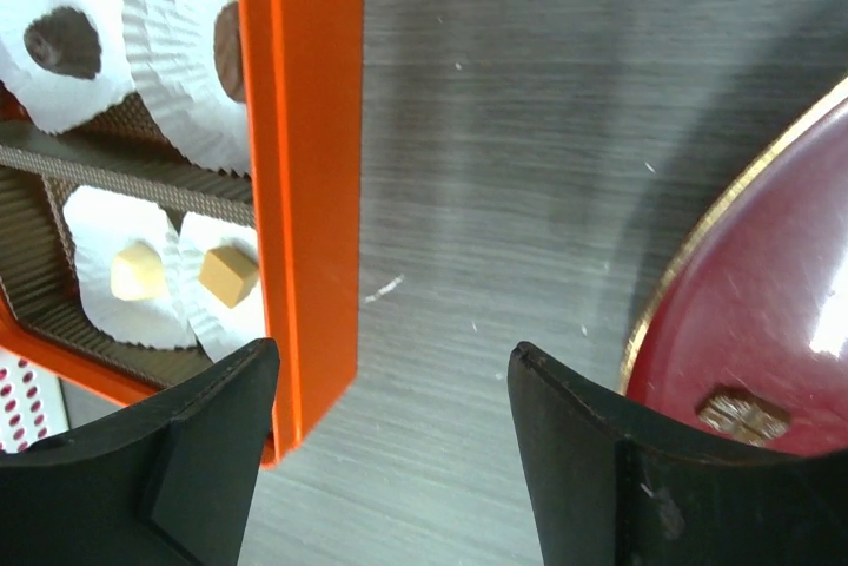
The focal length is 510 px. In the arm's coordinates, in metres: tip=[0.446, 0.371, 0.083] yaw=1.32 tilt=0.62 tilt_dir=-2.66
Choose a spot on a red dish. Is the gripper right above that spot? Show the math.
Red dish: pixel (763, 359)
Where the gripper would land: (460, 274)
Error right in the image ~ 0.105 m
Error up in the image ~ -0.010 m
Image right, in the arm's axes = (cos(yaw), sin(yaw)) = (cos(1.32), sin(1.32)) = (0.248, 0.969)
Image up, in the arm's axes = (-sin(yaw), cos(yaw)) = (-0.969, 0.248)
Move = error right * image right + error up * image up = 0.105 * (0.248, 0.969) + (-0.010) * (-0.969, 0.248) = (0.036, 0.099) m
Goal = tip + move = (0.446, 0.371) + (0.036, 0.099) = (0.482, 0.470) m
Length of the move = sqrt(0.036**2 + 0.099**2) = 0.105 m
Lined up (within 0.02 m)? 0.105 >= 0.02, so no
